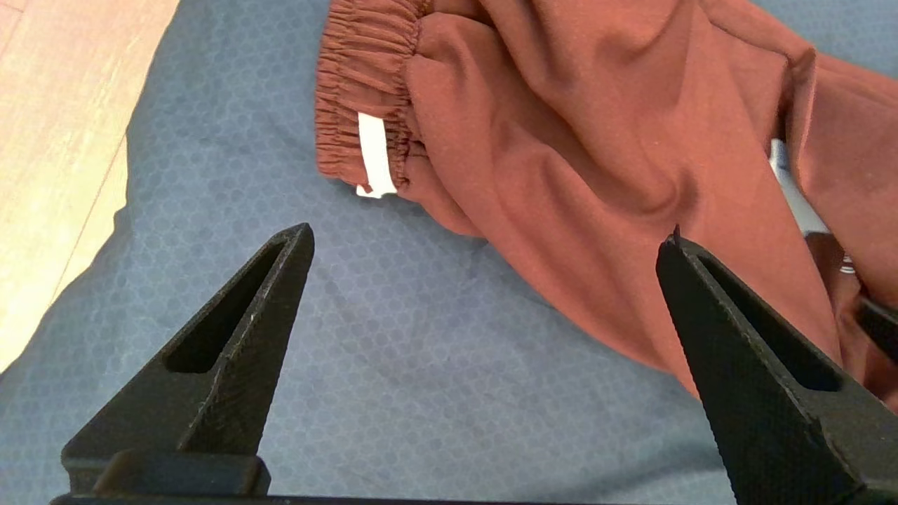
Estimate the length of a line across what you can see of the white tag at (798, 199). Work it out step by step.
Real span ≈ 5.7 cm
Edges: (771, 144), (815, 232)
Apparent span = √((815 - 771)² + (232 - 144)²) = 98 px
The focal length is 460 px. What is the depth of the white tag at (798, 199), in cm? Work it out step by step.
Distance = focal length × real span / apparent span = 460 × 5.7 / 98 = 26.8 cm
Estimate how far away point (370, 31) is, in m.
0.179
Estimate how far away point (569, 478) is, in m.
0.242
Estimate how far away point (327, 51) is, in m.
0.181
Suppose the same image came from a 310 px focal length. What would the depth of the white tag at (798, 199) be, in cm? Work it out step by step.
Distance = focal length × real span / apparent span = 310 × 5.7 / 98 = 18.0 cm
